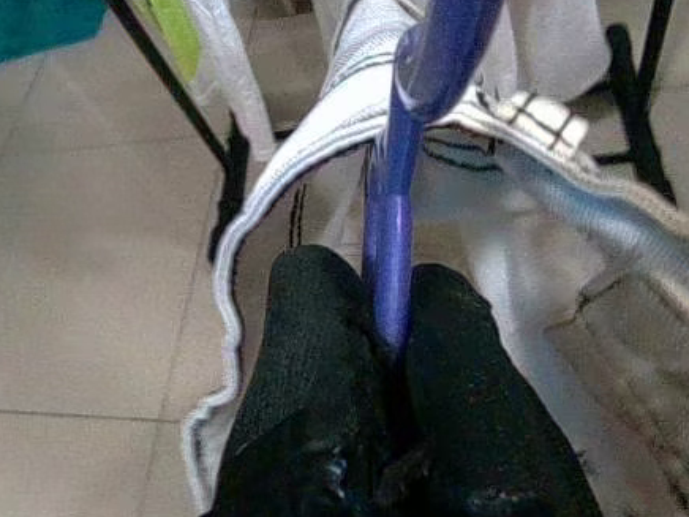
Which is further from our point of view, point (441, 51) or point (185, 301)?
point (185, 301)

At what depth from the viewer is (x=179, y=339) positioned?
3.062 ft

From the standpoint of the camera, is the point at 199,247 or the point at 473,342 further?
the point at 199,247

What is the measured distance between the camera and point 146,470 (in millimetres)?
867

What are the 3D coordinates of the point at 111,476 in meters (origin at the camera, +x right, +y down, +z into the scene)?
(-0.319, 0.298, 0.874)

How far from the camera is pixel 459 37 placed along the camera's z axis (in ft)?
0.20

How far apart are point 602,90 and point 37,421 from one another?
3.179 ft

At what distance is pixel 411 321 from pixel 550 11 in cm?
71.1

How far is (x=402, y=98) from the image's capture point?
70 millimetres

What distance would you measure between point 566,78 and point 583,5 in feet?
0.33

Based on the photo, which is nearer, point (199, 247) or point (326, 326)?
point (326, 326)

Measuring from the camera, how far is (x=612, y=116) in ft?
3.03

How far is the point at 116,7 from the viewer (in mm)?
741

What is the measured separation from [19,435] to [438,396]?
1019 mm

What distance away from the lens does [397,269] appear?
0.08m

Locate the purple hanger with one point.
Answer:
(400, 157)

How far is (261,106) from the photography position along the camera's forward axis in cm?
72.6

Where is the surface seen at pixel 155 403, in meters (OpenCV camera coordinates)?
(-0.267, 0.205, 0.902)
